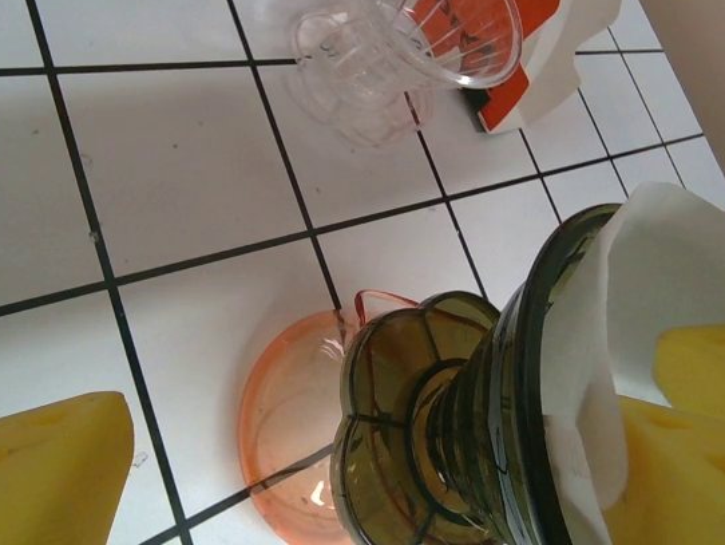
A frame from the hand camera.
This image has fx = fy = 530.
The gap between the jaw tips and the dark dripper at (458, 439) is about 2.1 inches.
